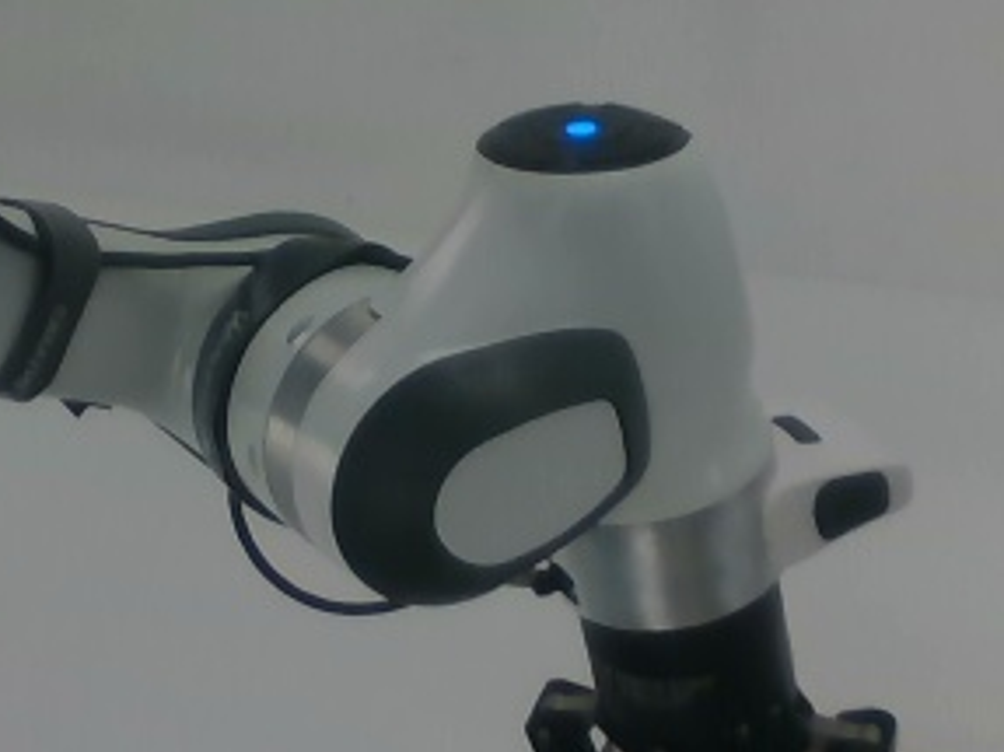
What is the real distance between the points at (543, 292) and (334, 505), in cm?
9.4
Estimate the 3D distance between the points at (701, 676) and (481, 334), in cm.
17.9
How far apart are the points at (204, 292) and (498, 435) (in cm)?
13.4
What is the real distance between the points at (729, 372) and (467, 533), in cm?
11.3
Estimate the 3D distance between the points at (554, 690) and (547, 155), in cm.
26.5
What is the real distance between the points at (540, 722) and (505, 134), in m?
0.26
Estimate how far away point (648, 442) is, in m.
0.70
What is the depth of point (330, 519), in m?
0.66
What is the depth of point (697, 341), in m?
0.69
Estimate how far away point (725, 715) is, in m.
0.77
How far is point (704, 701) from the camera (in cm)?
76.2
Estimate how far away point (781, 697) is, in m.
0.78
